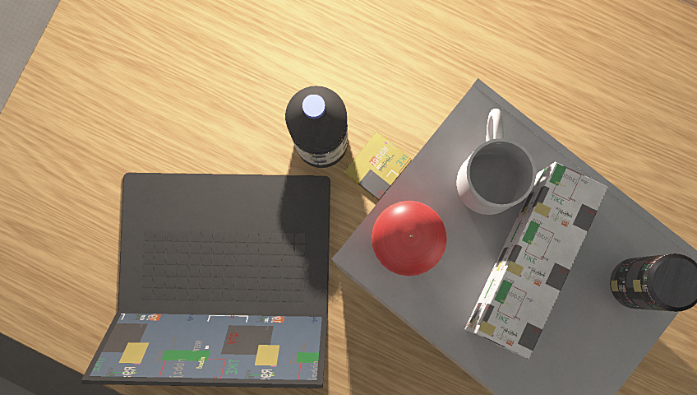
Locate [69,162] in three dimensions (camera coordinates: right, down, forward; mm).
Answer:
(-464, -58, 1565)

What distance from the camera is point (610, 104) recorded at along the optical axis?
1.57 meters

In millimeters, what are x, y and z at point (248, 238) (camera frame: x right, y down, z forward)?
(-163, 67, 1539)

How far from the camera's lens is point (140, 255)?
153.7 centimetres

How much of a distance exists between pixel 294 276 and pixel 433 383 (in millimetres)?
284

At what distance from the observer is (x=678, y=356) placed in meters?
1.53

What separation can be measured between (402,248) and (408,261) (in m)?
0.01

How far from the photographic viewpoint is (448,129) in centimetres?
100.9

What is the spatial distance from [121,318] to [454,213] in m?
0.71

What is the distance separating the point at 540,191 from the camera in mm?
920

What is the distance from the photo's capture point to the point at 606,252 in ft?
3.27

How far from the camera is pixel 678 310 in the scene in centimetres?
85.9

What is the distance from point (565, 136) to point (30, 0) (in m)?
1.62

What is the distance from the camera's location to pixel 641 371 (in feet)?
5.00

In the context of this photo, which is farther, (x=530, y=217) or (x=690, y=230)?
(x=690, y=230)

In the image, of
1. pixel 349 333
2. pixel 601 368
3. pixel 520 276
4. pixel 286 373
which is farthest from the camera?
pixel 349 333

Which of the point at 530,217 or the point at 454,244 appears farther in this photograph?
the point at 454,244
